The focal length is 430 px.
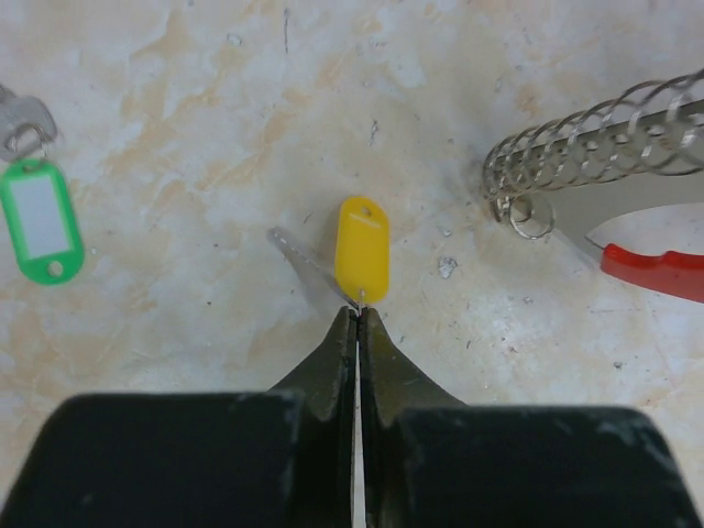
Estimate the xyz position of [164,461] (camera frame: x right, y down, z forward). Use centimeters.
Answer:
(-1.4, 1.4, 3.1)

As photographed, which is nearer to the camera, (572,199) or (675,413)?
(572,199)

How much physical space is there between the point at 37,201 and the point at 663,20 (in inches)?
11.26

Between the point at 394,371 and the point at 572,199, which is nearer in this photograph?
the point at 394,371

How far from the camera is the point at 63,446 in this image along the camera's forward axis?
3.2 cm

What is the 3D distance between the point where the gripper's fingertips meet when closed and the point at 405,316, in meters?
0.035

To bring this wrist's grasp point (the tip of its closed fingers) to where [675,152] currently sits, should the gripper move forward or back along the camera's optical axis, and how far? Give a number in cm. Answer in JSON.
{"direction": "back", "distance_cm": 5.1}

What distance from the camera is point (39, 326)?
160 millimetres

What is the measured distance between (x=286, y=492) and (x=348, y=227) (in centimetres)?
13.6

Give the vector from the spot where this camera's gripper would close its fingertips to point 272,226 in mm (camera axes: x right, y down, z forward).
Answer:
(-35, -35, 25)

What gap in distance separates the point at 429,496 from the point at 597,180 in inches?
4.69

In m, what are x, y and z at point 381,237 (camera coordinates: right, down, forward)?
(0.009, -0.011, 0.168)

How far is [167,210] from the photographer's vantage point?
0.555ft

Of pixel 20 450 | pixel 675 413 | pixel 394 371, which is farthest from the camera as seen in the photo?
pixel 675 413

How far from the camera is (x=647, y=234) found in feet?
0.638

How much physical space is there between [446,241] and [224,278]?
92mm

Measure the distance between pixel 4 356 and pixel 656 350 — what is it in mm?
268

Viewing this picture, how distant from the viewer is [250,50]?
17.7 centimetres

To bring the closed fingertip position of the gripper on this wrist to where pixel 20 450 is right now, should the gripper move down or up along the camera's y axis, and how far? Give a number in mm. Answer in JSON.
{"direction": "down", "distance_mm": 49}

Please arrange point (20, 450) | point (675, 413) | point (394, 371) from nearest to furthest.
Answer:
1. point (394, 371)
2. point (20, 450)
3. point (675, 413)

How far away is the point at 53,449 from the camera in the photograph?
3.1cm

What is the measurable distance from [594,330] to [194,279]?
0.564 feet

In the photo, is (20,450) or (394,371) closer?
(394,371)

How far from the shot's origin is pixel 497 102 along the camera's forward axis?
0.622ft

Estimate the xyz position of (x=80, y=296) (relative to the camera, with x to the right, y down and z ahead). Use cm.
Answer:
(-10.6, 1.2, 16.3)

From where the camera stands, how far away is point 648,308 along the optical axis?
193 millimetres

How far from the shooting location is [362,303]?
6.33 inches
